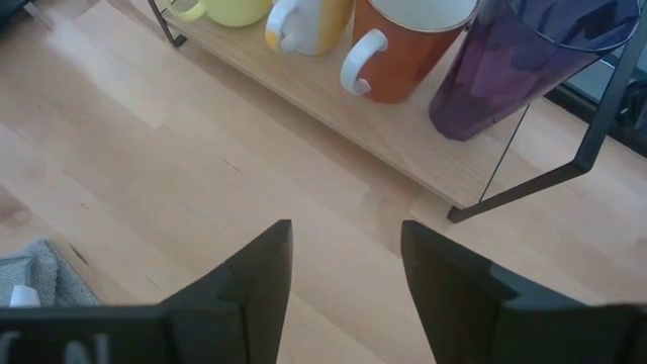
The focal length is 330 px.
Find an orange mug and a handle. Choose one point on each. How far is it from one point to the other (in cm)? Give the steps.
Orange mug: pixel (405, 30), depth ~ 24.0 cm
Handle: pixel (371, 44), depth ~ 24.9 cm
Offset across the image ~ 2.5 cm
Depth offset = 24.9 - 24.0 = 0.9 cm
Total distance = sqrt(offset across the image**2 + depth offset**2) = sqrt(2.5**2 + 0.9**2) = 2.7 cm
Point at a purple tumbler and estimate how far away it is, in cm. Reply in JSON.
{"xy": [536, 39], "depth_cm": 21.0}
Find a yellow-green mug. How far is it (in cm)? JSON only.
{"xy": [233, 18], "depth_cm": 35.6}
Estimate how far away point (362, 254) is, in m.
0.35
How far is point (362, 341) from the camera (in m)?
0.32
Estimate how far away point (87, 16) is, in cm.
41.4
